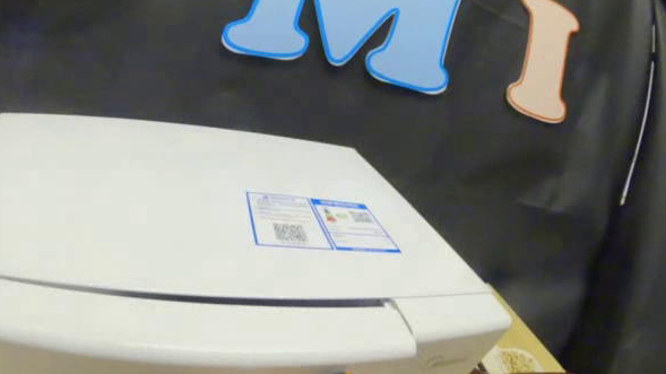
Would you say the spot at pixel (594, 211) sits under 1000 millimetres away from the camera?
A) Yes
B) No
A
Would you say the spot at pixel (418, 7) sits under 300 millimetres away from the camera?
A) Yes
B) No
B
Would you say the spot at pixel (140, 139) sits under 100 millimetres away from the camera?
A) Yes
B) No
B
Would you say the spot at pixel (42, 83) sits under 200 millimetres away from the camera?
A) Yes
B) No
B
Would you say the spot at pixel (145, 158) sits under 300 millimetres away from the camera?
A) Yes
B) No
A
